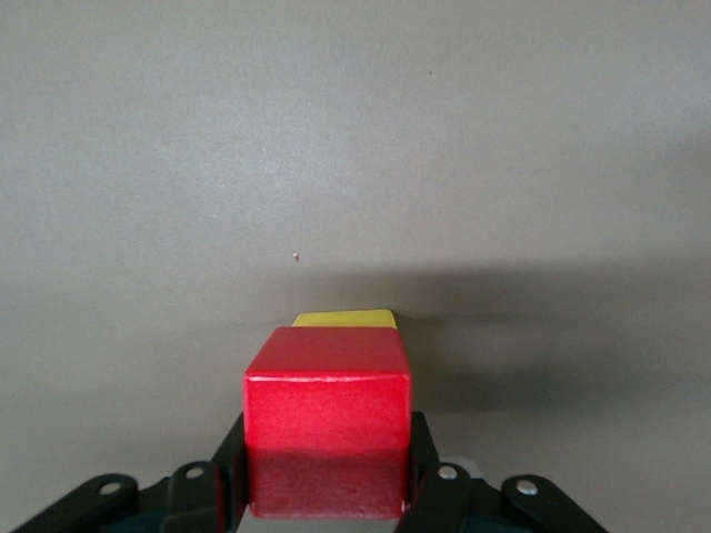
What distance separates the spot at (672, 353) from the camera?
Answer: 0.232 m.
Checking: how far is the spot at (291, 211) from my camera right now?
Answer: 0.221 m.
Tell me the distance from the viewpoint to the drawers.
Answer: I can't find the drawers in this picture.
Is there a red block in this image? (Y/N)
Answer: Y.
